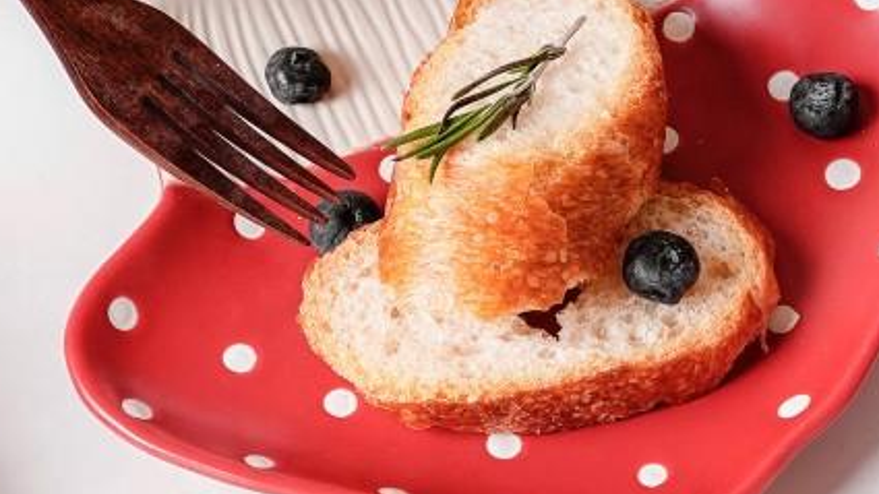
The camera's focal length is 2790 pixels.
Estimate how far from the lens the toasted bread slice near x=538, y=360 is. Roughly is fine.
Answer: The depth is 60cm.
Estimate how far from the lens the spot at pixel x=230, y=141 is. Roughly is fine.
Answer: The depth is 60cm.
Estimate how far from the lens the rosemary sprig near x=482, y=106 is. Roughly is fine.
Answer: The depth is 61cm.
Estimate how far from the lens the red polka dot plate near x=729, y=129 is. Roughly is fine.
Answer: The depth is 64cm.
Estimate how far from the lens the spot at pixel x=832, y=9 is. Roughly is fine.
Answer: The depth is 64cm.
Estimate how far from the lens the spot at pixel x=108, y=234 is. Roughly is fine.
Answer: The depth is 63cm.
